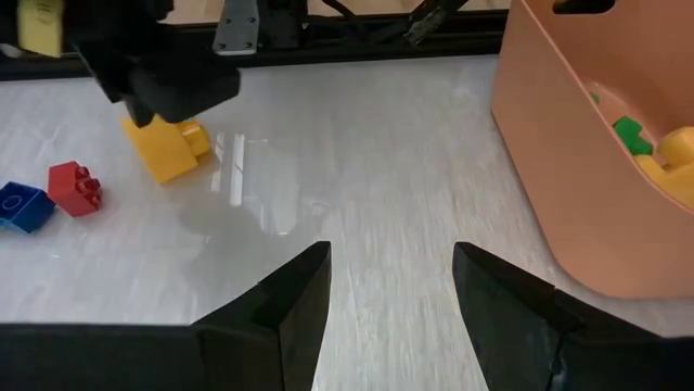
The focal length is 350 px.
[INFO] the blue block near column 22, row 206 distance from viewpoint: 28 centimeters
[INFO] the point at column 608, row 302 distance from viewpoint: 26 centimeters
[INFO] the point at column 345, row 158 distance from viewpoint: 34 centimeters
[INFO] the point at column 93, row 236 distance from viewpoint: 29 centimeters
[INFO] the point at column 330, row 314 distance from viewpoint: 25 centimeters
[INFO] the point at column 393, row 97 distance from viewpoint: 39 centimeters
